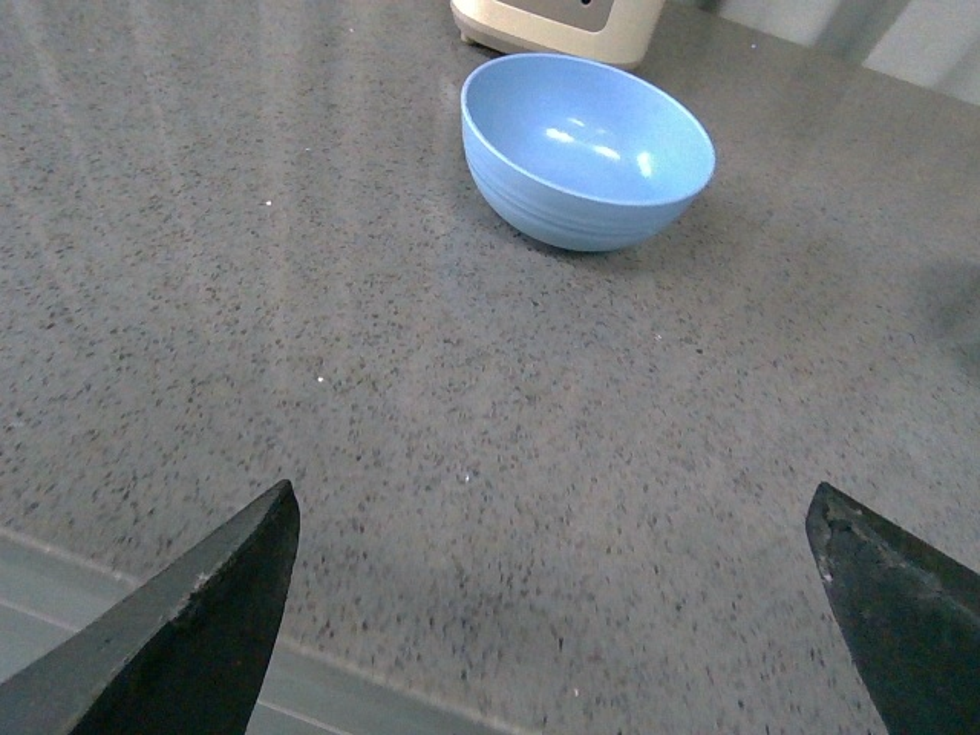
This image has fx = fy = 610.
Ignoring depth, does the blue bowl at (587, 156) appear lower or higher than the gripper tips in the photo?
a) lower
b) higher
b
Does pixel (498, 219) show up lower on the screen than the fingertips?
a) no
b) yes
a
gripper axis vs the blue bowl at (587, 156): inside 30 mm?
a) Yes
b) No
b
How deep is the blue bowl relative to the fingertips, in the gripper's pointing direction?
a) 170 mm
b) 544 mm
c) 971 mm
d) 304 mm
d
